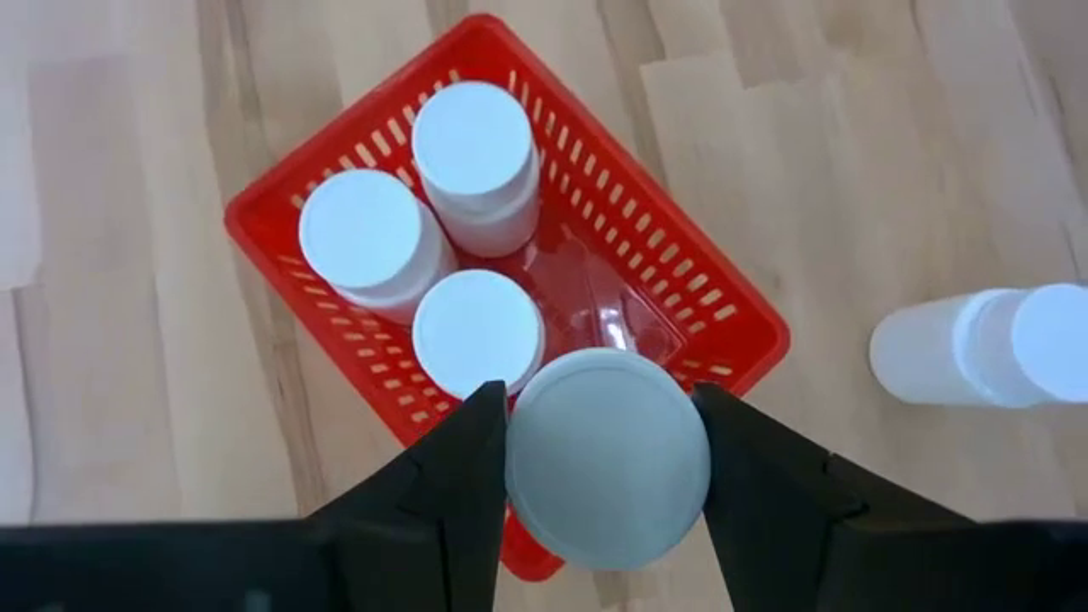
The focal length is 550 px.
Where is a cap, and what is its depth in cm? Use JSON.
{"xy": [606, 434], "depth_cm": 9.2}
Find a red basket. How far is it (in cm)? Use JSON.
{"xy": [609, 213], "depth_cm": 20.4}
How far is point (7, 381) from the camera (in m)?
0.219
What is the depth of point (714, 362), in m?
0.197
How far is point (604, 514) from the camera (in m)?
0.090
